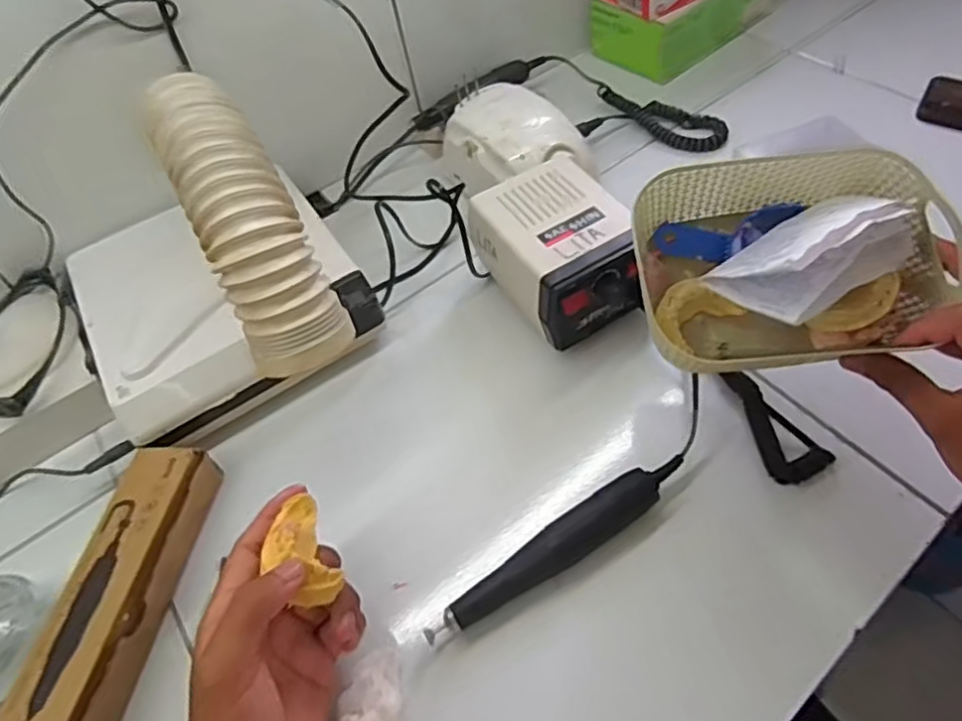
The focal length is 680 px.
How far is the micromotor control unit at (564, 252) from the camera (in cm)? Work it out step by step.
Opposite edges: (517, 174), (607, 325)
True size ≈ 14.1 cm
Size in the image = √((607 − 517)² + (325 − 174)²) = 176 px
Distance from the camera = focal length × true size / size in the image = 680 × 14.1 / 176 = 54.5 cm
